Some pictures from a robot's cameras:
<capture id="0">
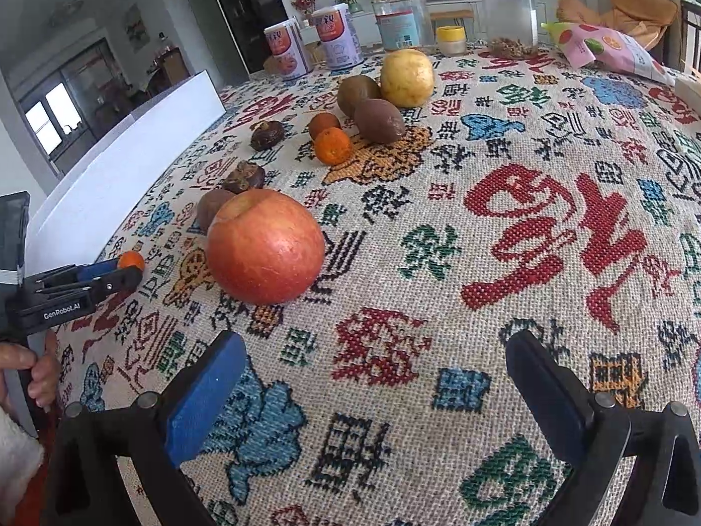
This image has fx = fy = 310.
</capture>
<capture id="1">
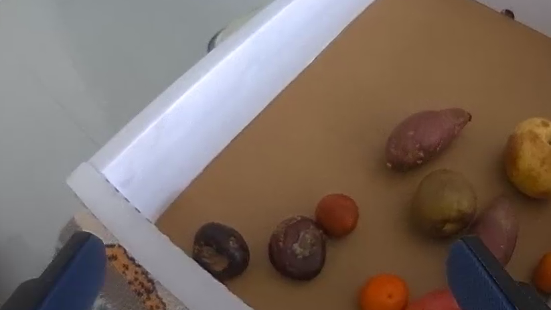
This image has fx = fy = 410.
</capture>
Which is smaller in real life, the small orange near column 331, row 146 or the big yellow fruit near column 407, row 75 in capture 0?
the small orange
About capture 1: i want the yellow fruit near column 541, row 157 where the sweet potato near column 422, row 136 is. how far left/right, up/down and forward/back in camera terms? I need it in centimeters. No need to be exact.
left: 9 centimeters, up: 2 centimeters and forward: 4 centimeters
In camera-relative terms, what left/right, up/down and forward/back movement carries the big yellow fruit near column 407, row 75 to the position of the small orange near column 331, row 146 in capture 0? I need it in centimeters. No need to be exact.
left: 7 centimeters, down: 8 centimeters and back: 2 centimeters
